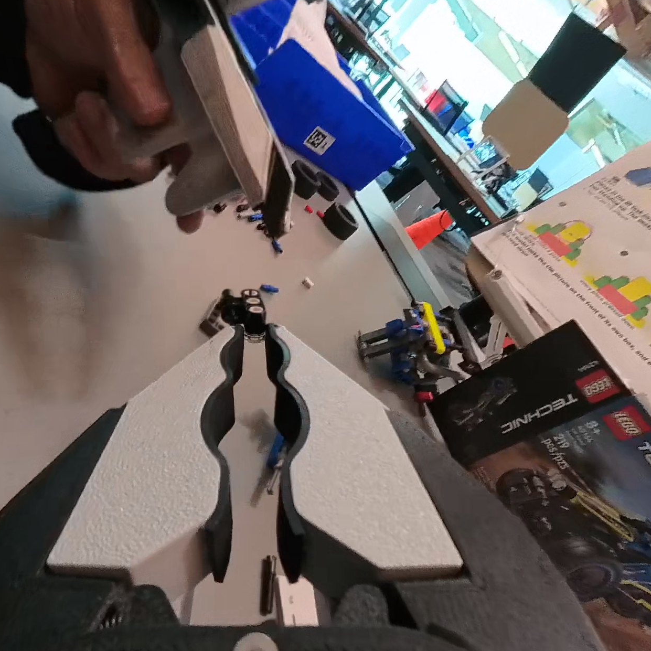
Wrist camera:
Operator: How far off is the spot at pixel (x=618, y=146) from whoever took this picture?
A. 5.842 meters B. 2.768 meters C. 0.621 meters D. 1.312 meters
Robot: A
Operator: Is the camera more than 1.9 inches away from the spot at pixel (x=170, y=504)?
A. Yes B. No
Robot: A
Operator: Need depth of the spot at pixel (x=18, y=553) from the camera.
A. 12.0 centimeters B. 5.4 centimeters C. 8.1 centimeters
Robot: B
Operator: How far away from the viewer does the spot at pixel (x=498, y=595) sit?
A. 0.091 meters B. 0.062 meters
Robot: B
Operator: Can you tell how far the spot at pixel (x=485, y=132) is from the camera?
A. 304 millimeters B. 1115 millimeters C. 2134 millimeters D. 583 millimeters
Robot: C
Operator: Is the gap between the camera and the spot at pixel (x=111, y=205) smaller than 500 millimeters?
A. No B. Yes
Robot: B
